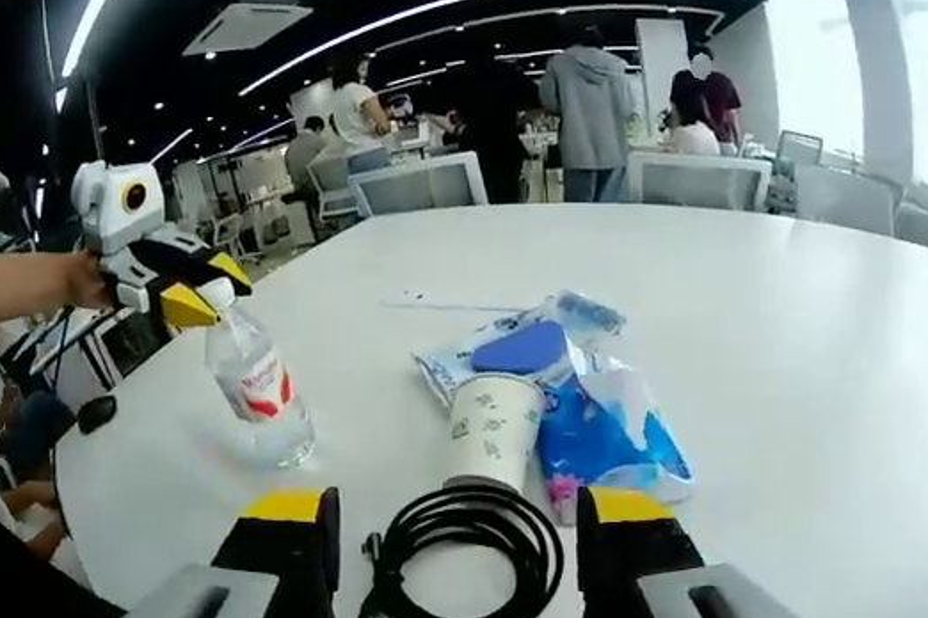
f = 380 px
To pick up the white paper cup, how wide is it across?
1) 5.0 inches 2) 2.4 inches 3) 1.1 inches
2) 2.4 inches
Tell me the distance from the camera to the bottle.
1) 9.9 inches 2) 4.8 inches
1) 9.9 inches
